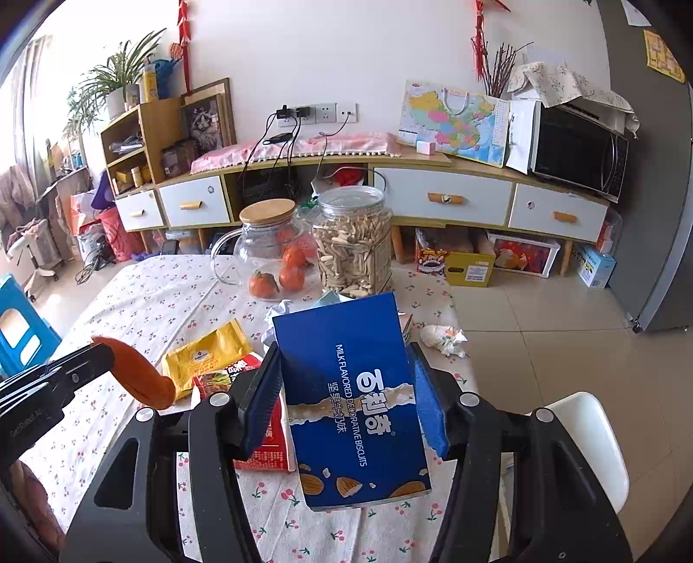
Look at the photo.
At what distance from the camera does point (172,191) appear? Depth: 92.1 centimeters.
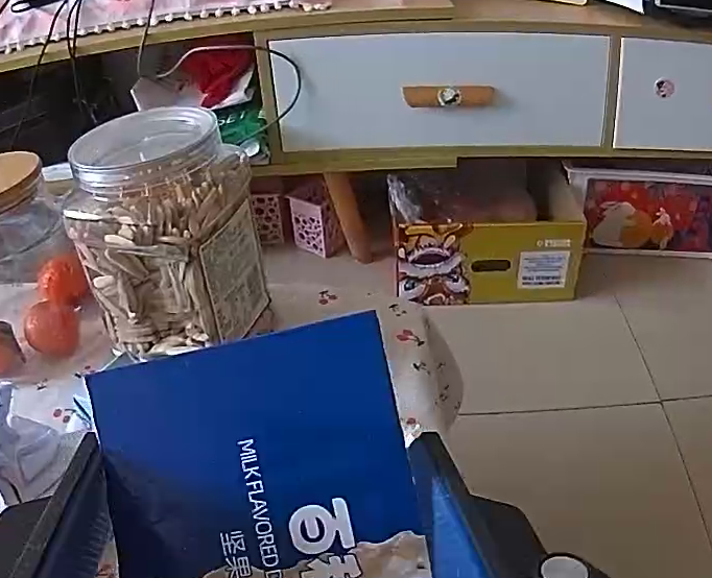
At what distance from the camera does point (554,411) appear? Depth: 77.1 centimeters.
